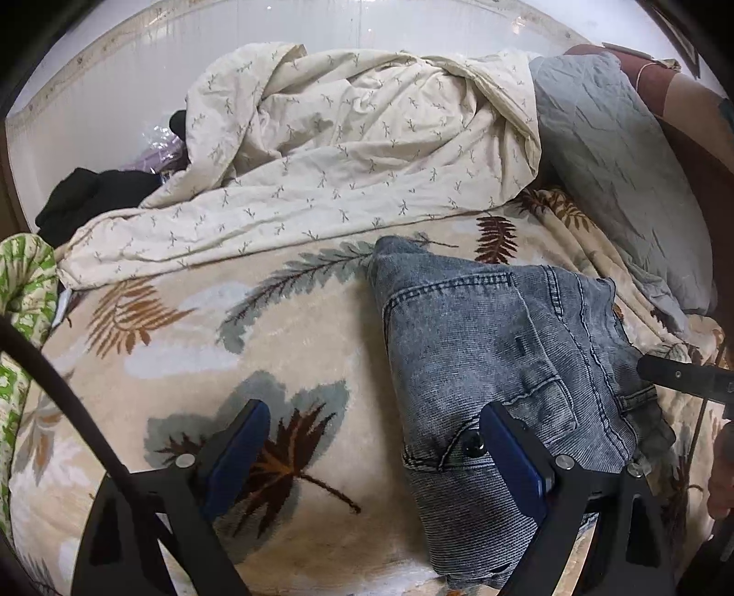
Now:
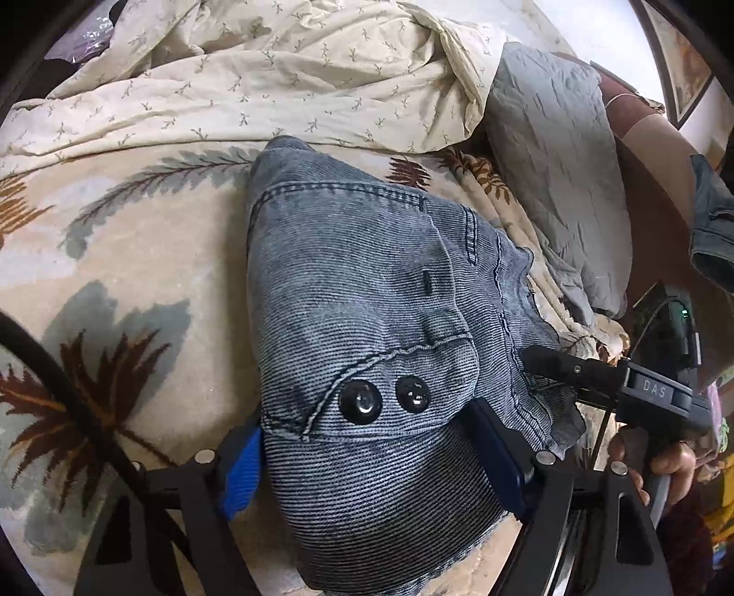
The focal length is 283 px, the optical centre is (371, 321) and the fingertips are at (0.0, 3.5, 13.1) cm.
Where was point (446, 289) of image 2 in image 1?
[535, 347]
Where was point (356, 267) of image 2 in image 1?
[467, 349]
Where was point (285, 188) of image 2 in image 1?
[406, 295]
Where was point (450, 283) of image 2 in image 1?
[537, 342]
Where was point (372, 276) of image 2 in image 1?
[480, 352]
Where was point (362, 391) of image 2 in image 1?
[476, 436]
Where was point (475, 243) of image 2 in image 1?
[558, 296]
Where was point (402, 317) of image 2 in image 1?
[506, 377]
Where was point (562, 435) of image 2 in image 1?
[651, 448]
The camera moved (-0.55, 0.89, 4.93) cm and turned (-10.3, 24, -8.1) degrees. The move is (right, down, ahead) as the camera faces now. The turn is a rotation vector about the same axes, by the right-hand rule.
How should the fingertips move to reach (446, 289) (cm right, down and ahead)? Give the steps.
Same point in image 1: (535, 347)
Lens distortion: too large to triangulate
Estimated depth ~ 12.7 cm
Right of the camera = (x - centre x) * depth / focal length = (446 - 371) * 12.7 / 283 = 3.4 cm
Down from the camera = (y - centre y) * depth / focal length = (289 - 321) * 12.7 / 283 = -1.4 cm
Offset = (right, down, depth) - fingertips = (3.4, -1.4, 12.7) - (0.0, 3.5, 13.1) = (3.4, -4.9, -0.4) cm
Would the fingertips close on that exact spot? no
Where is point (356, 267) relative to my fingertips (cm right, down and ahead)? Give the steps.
Same point in image 1: (467, 349)
Lens distortion: too large to triangulate
Estimated depth ~ 11.1 cm
Right of the camera = (x - centre x) * depth / focal length = (356 - 371) * 11.1 / 283 = -0.6 cm
Down from the camera = (y - centre y) * depth / focal length = (267 - 321) * 11.1 / 283 = -2.1 cm
Offset = (right, down, depth) - fingertips = (-0.6, -2.1, 11.1) - (0.0, 3.5, 13.1) = (-0.6, -5.6, -2.0) cm
Would the fingertips close on that exact spot? no
